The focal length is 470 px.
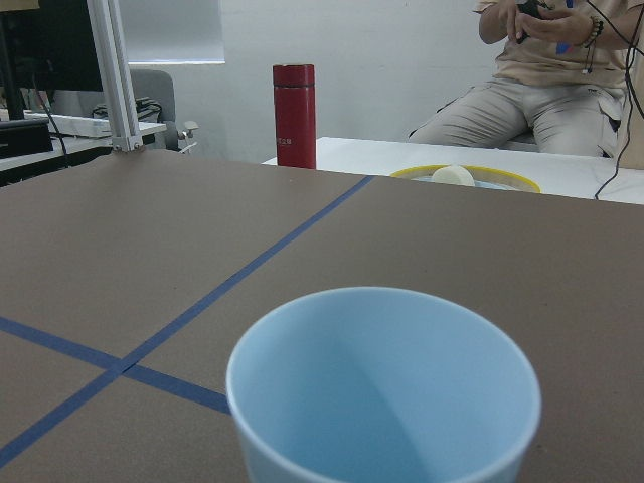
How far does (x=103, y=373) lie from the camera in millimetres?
250

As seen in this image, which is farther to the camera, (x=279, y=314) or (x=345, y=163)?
(x=345, y=163)

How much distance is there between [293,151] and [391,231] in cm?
35.2

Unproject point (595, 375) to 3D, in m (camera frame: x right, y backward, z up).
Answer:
(0.142, -0.241, -0.069)

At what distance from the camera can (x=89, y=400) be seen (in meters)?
0.23

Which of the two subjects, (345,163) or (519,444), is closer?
(519,444)

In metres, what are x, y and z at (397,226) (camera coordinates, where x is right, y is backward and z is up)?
(0.070, -0.432, 0.015)

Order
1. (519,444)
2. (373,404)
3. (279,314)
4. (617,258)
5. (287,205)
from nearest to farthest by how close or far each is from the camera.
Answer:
(519,444), (279,314), (373,404), (617,258), (287,205)

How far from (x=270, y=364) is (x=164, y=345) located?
15.8cm

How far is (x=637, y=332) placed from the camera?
0.28 m

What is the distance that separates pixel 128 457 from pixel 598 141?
1280mm

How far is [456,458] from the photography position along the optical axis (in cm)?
14.9

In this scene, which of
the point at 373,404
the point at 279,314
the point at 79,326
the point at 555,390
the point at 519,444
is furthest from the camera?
the point at 79,326

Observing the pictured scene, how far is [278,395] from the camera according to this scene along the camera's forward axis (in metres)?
0.14

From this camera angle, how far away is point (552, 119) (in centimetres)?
128.4

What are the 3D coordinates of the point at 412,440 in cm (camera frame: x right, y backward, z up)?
(3.1, -16.0, -6.8)

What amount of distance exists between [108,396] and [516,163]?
1.00 m

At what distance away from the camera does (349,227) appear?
1.419 ft

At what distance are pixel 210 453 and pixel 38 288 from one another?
218mm

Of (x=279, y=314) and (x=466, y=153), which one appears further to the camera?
(x=466, y=153)

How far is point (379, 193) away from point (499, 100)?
3.472 ft

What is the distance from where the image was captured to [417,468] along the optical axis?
16.0 cm

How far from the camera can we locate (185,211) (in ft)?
1.58
